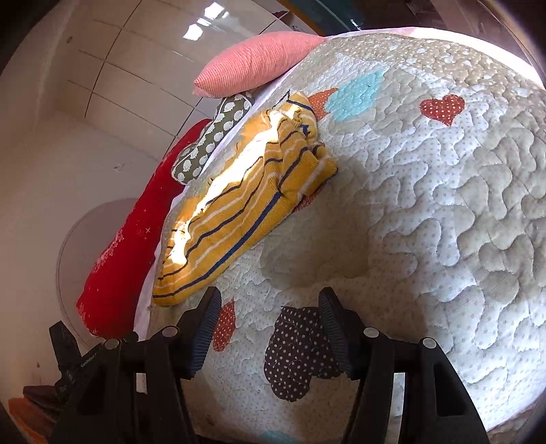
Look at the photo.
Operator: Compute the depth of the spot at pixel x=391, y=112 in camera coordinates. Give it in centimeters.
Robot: 14.2 cm
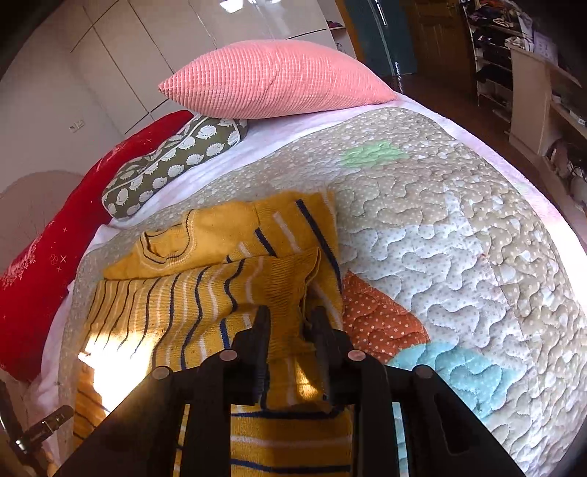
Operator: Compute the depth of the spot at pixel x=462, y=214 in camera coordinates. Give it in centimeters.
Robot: 14.4 cm
